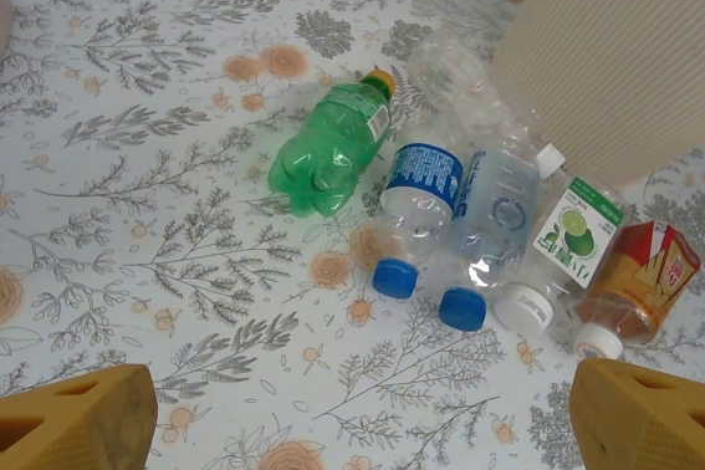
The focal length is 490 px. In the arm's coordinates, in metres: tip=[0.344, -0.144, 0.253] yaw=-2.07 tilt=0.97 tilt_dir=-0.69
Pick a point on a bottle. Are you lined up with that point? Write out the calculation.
Bottle: pixel (317, 165)
Where the gripper would land if it went straight down: (262, 445)
Gap right in the picture ≈ 0.019 m
Gap up in the picture ≈ 0.169 m
Picture right, in the arm's axes = (cos(yaw), sin(yaw)) = (cos(-2.07), sin(-2.07)) = (-0.479, -0.878)
Picture up, in the arm's axes = (-sin(yaw), cos(yaw)) = (0.878, -0.479)
Move = gap right × picture right + gap up × picture up = 0.019 × (-0.479, -0.878) + 0.169 × (0.878, -0.479) = (0.139, -0.098) m
New position = tip + move = (0.344, -0.144) + (0.139, -0.098) = (0.483, -0.242) m
Length of the move = √(0.139² + (-0.098)²) = 0.170 m
Lined up (within 0.02 m)? 0.170 ≥ 0.02, so no
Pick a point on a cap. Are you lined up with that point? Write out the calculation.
Cap: pixel (461, 310)
Where the gripper would land if it went straight down: (262, 445)
Gap right in the picture ≈ 0.128 m
Gap up in the picture ≈ 0.083 m
Picture right, in the arm's axes = (cos(yaw), sin(yaw)) = (cos(-2.07), sin(-2.07)) = (-0.479, -0.878)
Picture up, in the arm's axes = (-sin(yaw), cos(yaw)) = (0.878, -0.479)
Move = gap right × picture right + gap up × picture up = 0.128 × (-0.479, -0.878) + 0.083 × (0.878, -0.479) = (0.012, -0.152) m
New position = tip + move = (0.344, -0.144) + (0.012, -0.152) = (0.356, -0.296) m
Length of the move = √(0.012² + (-0.152)²) = 0.152 m
Lined up (within 0.02 m)? 0.152 ≥ 0.02, so no
